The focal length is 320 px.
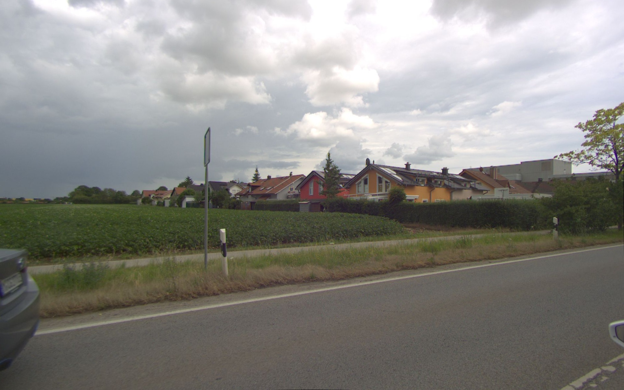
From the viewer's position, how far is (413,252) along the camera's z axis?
8.83 metres

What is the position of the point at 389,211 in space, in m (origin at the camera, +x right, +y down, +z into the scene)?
(7.06, 1.26, 30.25)

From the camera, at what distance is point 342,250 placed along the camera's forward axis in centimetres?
869

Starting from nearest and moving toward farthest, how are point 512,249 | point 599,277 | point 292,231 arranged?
point 599,277, point 512,249, point 292,231

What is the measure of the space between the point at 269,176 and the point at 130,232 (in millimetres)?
58745

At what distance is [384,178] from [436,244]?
3074 cm

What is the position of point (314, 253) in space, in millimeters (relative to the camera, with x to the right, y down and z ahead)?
(5, 1342, 8038)

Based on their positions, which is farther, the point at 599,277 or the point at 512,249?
the point at 512,249

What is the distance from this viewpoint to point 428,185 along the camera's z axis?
40.2m

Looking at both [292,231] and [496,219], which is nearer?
[292,231]

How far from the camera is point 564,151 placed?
65.5 ft

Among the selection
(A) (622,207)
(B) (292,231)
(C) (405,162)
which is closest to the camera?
(B) (292,231)

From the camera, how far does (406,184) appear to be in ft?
123

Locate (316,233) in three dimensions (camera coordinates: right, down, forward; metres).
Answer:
(0.08, 1.65, 15.14)

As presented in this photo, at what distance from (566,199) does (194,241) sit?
58.7 ft

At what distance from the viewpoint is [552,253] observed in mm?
9411

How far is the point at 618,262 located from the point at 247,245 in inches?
441

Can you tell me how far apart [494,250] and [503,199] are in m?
14.9

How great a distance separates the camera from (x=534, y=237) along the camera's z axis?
40.2 feet

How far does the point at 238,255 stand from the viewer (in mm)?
9230

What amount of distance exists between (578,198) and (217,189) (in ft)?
196

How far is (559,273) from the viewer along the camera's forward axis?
6718 mm

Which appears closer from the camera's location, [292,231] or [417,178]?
[292,231]
